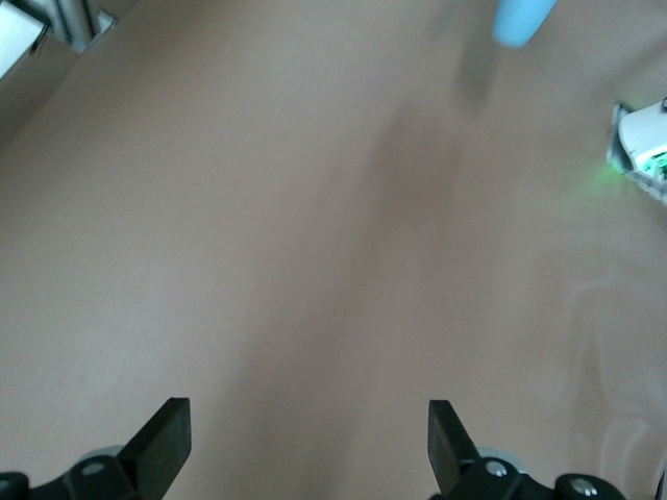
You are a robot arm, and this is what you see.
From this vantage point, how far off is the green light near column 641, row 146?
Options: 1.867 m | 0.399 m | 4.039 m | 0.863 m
0.863 m
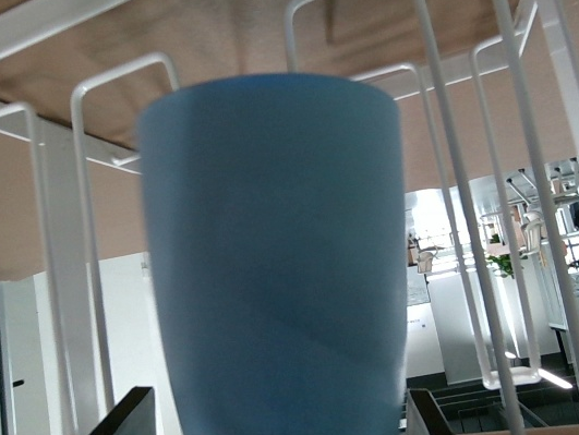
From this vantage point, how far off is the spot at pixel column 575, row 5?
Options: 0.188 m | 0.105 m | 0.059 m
0.188 m
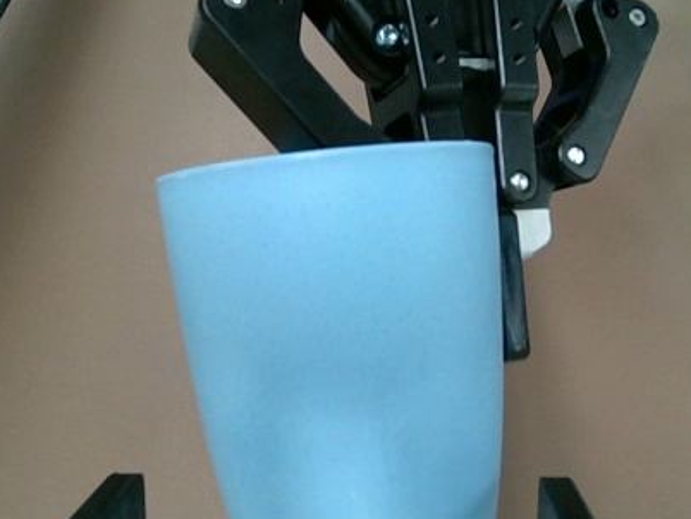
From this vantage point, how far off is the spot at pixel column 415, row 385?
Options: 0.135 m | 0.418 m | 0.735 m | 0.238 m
0.135 m
